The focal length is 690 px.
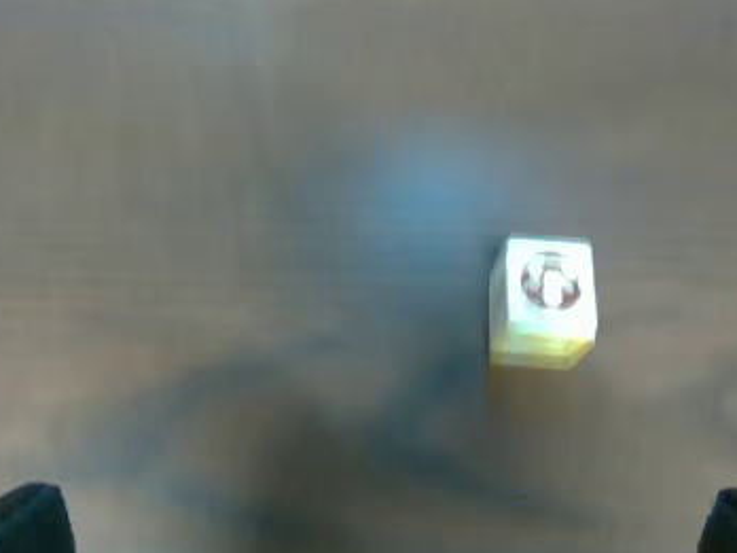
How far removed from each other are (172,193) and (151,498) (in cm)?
11.5

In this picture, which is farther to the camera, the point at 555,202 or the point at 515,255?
the point at 555,202

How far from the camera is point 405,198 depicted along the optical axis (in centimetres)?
27.3

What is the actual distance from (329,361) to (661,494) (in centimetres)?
12.1

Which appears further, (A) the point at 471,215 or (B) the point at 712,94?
(B) the point at 712,94

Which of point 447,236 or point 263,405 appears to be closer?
point 263,405

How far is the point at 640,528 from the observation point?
0.222 meters

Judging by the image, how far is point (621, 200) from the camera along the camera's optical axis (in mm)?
277

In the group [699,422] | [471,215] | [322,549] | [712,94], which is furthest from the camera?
[712,94]

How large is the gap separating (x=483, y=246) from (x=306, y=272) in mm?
69

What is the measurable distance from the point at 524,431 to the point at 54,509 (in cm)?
17.2

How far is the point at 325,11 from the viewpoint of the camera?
1.034 feet

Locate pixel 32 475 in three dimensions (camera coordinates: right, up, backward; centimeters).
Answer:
(-10.8, -6.4, -22.1)

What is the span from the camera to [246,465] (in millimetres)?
226

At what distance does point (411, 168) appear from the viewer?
0.279 meters

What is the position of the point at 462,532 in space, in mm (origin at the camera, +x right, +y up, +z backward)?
(30, -82, -219)

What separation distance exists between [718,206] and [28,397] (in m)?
0.271

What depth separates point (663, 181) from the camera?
28.2 cm

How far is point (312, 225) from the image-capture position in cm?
26.6

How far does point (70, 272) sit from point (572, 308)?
17.8 cm

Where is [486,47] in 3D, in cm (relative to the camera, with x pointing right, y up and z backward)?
(5.3, 10.4, -31.0)

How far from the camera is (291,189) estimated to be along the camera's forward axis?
27.3 cm

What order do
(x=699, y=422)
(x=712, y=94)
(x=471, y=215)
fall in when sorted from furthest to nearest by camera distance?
1. (x=712, y=94)
2. (x=471, y=215)
3. (x=699, y=422)
